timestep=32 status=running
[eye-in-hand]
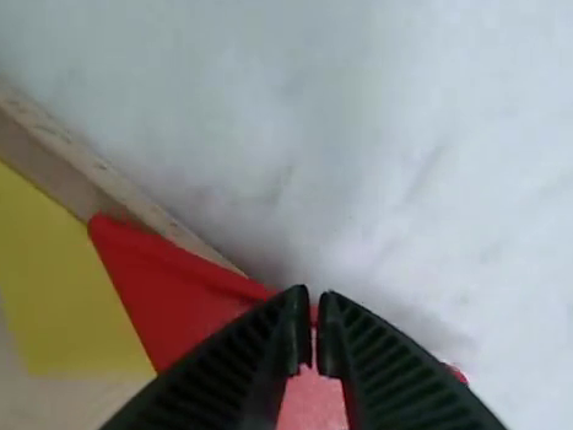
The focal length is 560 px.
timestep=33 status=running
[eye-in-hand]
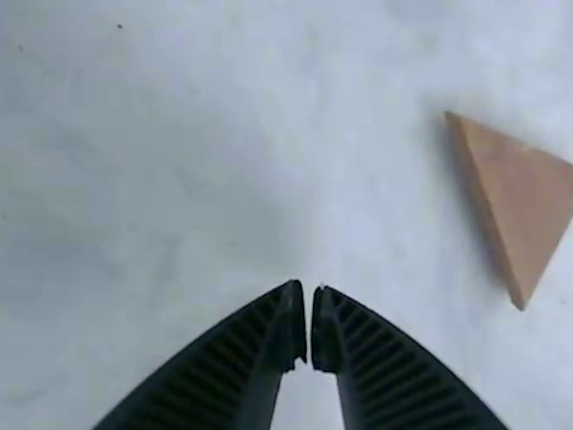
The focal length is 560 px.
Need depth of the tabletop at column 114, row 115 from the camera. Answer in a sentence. The picture puts the tabletop at column 114, row 115 at a depth of 14.0 centimetres.
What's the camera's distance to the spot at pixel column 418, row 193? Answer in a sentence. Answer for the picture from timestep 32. Seen from the camera, the spot at pixel column 418, row 193 lies at a depth of 14.4 centimetres.
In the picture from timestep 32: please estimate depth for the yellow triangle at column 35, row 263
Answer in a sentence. The distance from the camera to the yellow triangle at column 35, row 263 is 14.8 centimetres.
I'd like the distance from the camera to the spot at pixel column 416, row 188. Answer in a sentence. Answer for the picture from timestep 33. The spot at pixel column 416, row 188 appears at a camera distance of 13.9 centimetres.
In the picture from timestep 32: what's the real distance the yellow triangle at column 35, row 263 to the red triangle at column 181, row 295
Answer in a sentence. distance from the yellow triangle at column 35, row 263 to the red triangle at column 181, row 295 is roughly 3.9 centimetres
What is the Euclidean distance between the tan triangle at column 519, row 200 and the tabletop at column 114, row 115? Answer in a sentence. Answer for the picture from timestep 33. Measured in 3D, the distance from the tan triangle at column 519, row 200 to the tabletop at column 114, row 115 is 9.9 centimetres.
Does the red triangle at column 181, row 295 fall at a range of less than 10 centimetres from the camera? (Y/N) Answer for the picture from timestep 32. N.
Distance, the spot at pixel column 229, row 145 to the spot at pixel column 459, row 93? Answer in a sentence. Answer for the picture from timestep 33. The spot at pixel column 229, row 145 and the spot at pixel column 459, row 93 are 5.8 centimetres apart.
